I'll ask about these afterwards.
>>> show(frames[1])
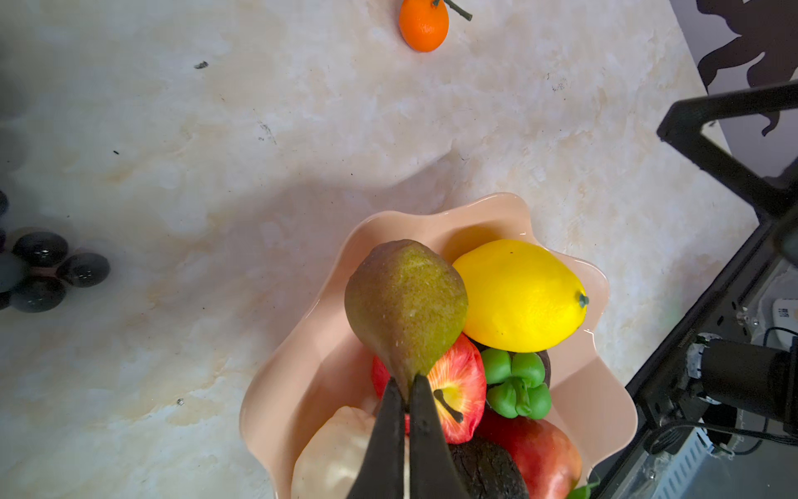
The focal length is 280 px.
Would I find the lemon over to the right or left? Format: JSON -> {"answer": "right"}
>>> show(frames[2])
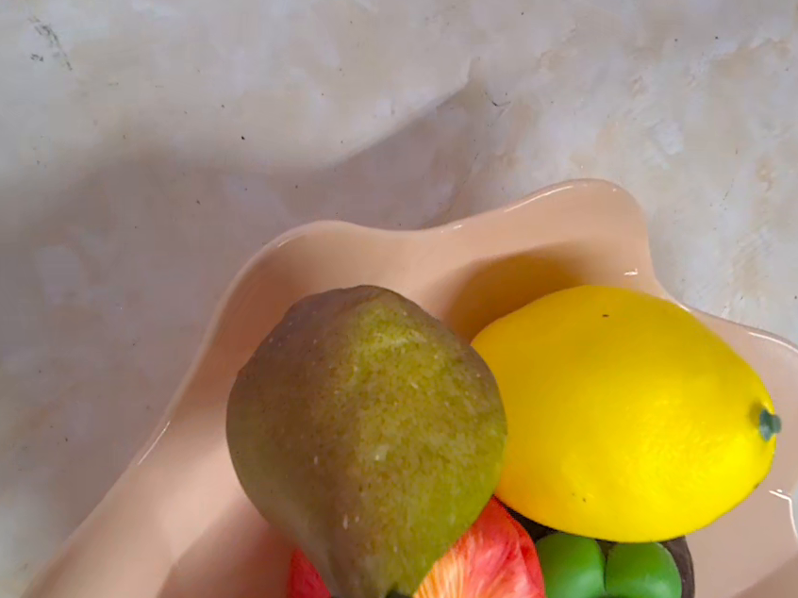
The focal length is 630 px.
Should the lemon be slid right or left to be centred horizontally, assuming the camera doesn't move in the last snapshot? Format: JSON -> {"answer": "left"}
